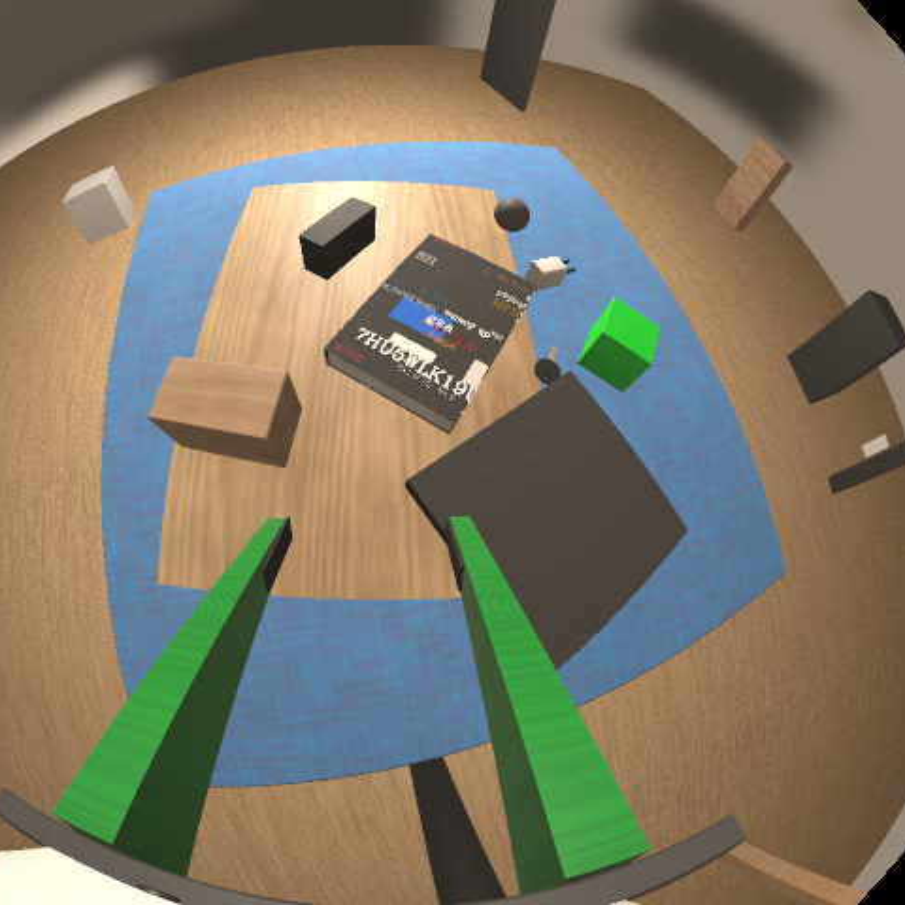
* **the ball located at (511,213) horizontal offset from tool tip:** Right by 143 mm
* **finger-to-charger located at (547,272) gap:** 343 mm
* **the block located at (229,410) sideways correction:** Left by 101 mm
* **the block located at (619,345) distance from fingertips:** 288 mm
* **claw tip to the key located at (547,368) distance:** 276 mm
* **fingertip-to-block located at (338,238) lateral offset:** Left by 41 mm
